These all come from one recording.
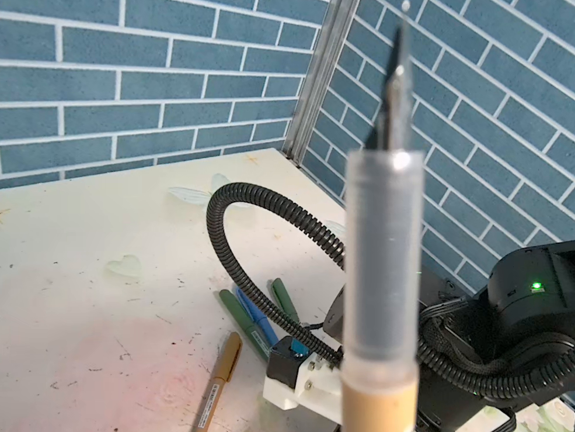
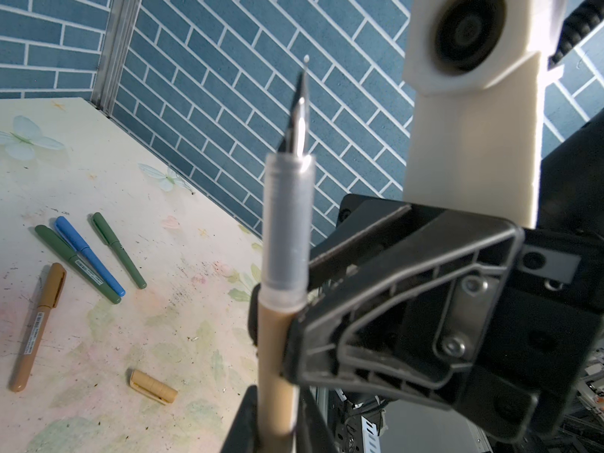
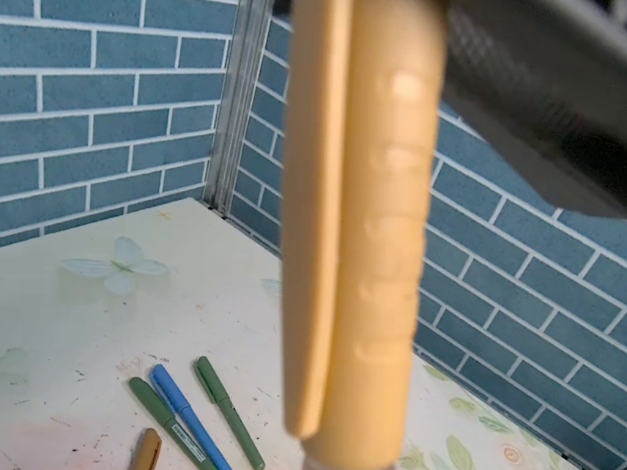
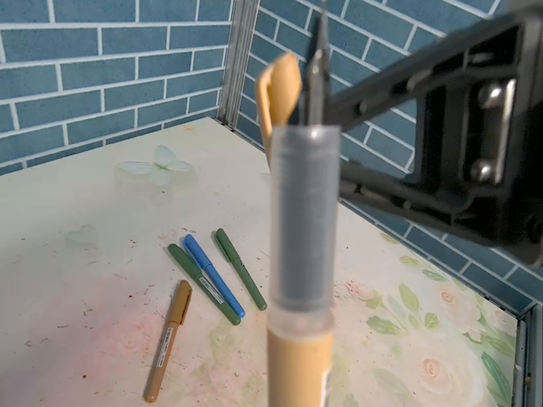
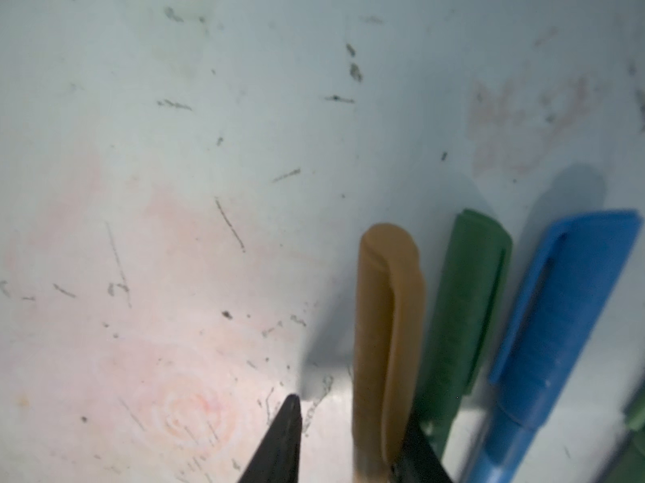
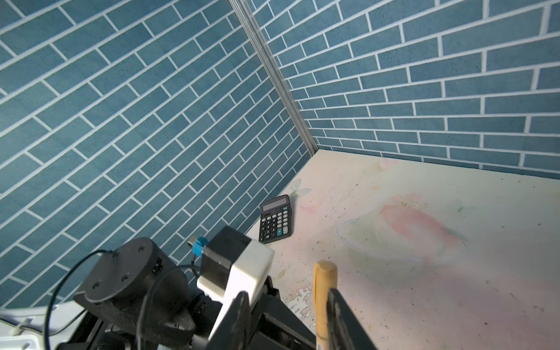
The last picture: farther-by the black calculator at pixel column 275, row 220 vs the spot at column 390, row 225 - 19 cm
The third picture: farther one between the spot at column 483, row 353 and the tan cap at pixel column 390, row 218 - the spot at column 483, row 353
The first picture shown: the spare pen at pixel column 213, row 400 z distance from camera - 38 cm
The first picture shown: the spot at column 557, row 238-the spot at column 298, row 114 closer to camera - the spot at column 557, row 238
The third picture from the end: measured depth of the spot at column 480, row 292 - 64 cm
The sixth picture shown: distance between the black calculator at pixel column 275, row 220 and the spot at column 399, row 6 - 58 cm
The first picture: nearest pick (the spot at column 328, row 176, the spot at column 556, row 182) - the spot at column 556, row 182
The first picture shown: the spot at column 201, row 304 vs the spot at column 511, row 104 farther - the spot at column 511, row 104
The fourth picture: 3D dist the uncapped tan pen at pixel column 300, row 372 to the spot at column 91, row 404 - 34 cm
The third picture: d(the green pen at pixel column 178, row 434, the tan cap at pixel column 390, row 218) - 43 cm
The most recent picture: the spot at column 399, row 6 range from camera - 39 cm
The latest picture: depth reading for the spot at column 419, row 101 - 48 cm
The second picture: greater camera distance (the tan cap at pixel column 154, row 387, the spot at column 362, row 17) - the spot at column 362, row 17
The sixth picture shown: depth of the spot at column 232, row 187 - 75 cm
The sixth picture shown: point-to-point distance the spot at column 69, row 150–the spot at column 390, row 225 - 78 cm
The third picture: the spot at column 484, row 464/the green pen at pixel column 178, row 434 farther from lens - the spot at column 484, row 464
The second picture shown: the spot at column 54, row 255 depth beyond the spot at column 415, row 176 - 18 cm
